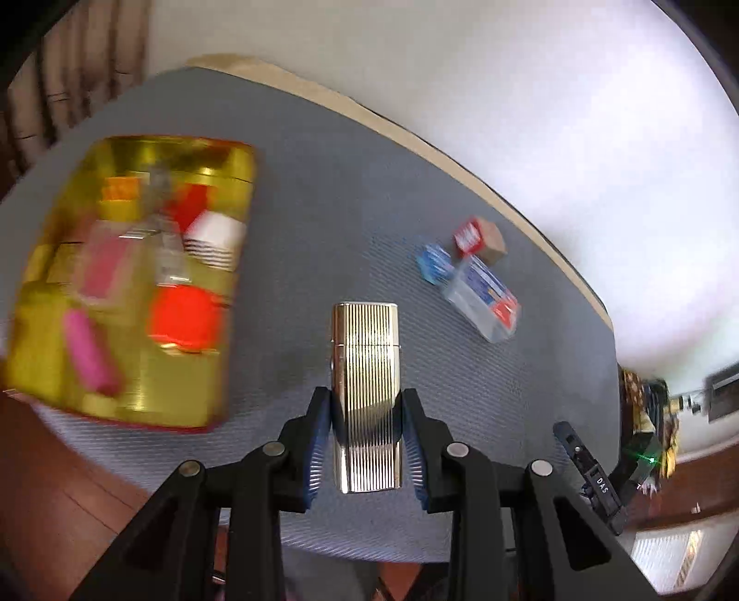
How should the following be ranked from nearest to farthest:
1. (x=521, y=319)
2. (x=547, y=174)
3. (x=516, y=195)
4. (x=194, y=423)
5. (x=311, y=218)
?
1. (x=194, y=423)
2. (x=311, y=218)
3. (x=521, y=319)
4. (x=547, y=174)
5. (x=516, y=195)

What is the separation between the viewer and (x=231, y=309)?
0.210 meters

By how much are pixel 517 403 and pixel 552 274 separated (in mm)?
307

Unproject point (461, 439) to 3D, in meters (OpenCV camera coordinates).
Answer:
(0.097, 0.121, 0.254)

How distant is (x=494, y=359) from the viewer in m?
0.311

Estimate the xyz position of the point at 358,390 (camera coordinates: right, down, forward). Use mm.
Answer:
(-3, 29, 112)

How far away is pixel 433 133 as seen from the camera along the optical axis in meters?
0.441

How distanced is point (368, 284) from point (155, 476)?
0.255 metres

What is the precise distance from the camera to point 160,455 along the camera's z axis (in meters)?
0.149

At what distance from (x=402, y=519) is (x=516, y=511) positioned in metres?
0.187

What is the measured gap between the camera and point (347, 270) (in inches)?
10.65

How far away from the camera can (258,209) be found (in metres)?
0.254

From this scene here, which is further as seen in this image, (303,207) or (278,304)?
(303,207)

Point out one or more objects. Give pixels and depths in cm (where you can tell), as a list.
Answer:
- grey mat [323,222]: 28.0 cm
- red-and-brown carton [480,240]: 32.2 cm
- small blue pack [433,262]: 30.1 cm
- clear plastic box [483,296]
- open gold tin [185,389]
- ribbed gold lighter [366,370]: 11.4 cm

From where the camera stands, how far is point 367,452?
0.109m

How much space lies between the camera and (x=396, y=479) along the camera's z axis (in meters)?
0.112

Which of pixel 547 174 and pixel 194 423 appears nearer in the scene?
pixel 194 423

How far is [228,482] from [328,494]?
15.5 cm
